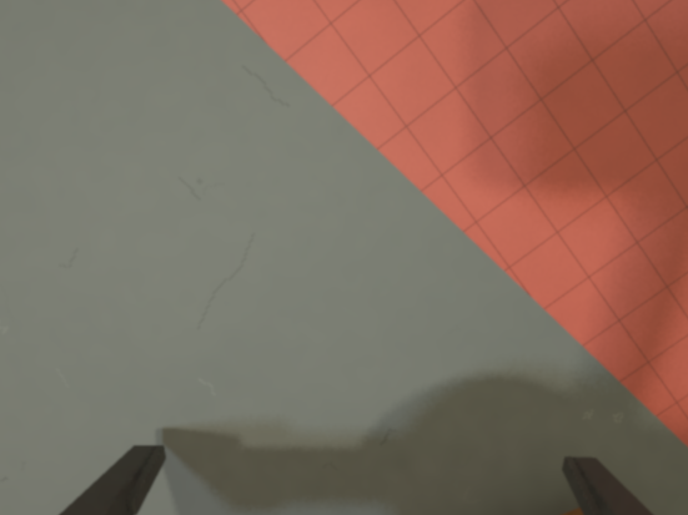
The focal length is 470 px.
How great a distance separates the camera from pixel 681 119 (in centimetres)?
12.1

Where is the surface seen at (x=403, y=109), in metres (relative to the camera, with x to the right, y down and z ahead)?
(0.015, -0.038, 0.121)

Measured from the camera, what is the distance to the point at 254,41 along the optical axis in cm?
11.8

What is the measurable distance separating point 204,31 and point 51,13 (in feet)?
0.122

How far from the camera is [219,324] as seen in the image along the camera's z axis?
0.132 metres

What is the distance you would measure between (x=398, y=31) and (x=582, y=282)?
0.083 meters

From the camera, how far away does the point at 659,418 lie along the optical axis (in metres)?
0.137

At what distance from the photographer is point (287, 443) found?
13.9 cm

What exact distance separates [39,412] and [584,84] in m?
0.174

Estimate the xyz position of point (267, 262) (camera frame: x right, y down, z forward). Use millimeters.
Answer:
(-21, 1, 129)

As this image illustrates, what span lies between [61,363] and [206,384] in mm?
40

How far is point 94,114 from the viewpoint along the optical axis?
0.122 metres

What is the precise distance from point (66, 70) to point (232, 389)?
0.309ft

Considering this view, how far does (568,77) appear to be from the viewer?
11.9cm

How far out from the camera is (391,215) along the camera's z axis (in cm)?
12.6

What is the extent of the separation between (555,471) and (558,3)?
13.0 centimetres

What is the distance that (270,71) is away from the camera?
11.9 centimetres

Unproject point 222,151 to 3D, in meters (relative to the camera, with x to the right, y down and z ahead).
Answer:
(-0.031, -0.028, 0.123)
